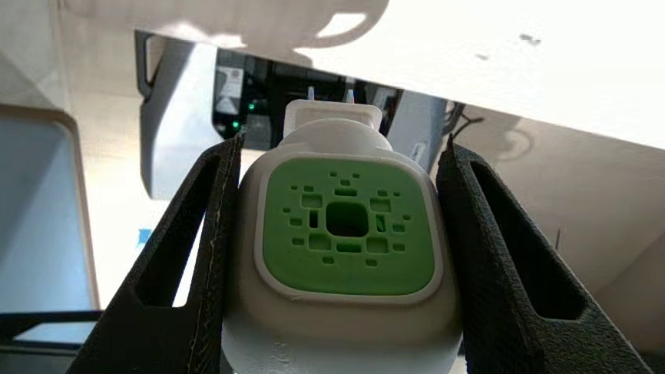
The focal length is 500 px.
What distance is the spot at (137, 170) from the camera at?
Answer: Close to 127.8 centimetres.
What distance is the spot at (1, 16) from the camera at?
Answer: Close to 98.8 centimetres.
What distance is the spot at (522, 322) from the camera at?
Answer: Close to 8.2 centimetres.
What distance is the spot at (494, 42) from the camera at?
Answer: Close to 24.7 centimetres.
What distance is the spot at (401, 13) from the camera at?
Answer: Close to 23.4 centimetres.
